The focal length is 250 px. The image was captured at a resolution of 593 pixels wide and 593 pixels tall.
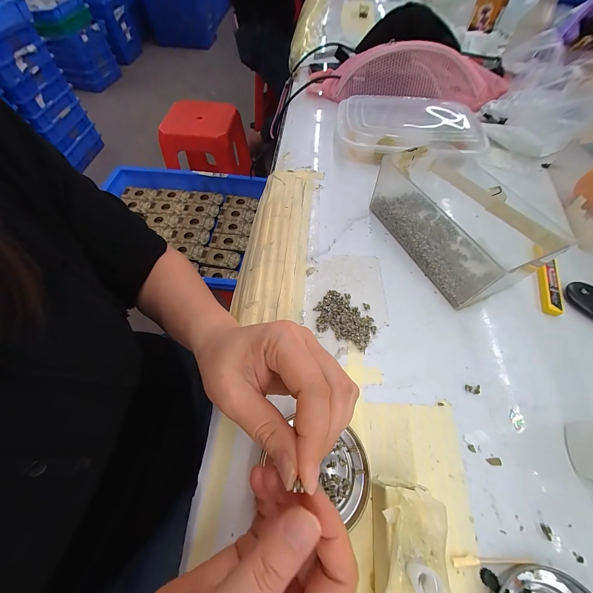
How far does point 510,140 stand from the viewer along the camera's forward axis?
1.308 ft

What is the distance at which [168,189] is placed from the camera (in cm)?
75.9

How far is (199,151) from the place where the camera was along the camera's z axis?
3.408 feet

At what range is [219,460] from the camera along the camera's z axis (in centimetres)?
19.3

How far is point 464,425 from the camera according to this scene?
212mm

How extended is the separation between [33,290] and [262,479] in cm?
16.4

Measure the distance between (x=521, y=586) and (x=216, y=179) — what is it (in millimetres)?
869

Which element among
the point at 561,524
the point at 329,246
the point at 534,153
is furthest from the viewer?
the point at 534,153

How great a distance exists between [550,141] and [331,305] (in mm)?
442

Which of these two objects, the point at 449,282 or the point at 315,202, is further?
the point at 315,202

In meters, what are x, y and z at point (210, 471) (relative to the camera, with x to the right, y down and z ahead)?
(-0.065, 0.132, 0.192)

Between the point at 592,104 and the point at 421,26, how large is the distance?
1.127 feet

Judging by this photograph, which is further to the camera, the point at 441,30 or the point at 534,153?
the point at 441,30

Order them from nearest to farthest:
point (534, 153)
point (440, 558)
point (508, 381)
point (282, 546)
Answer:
1. point (282, 546)
2. point (440, 558)
3. point (508, 381)
4. point (534, 153)

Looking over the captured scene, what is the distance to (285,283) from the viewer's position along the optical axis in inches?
10.71

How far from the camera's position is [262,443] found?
13.4cm

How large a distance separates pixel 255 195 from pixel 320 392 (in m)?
0.72

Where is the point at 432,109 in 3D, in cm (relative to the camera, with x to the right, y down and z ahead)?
(21.4, -29.4, 39.8)

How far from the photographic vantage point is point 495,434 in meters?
0.21

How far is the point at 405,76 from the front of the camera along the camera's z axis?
0.46 metres

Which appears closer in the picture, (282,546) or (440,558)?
(282,546)

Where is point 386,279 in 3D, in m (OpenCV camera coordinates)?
(0.102, -0.019, 0.289)

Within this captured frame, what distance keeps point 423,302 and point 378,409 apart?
125 mm
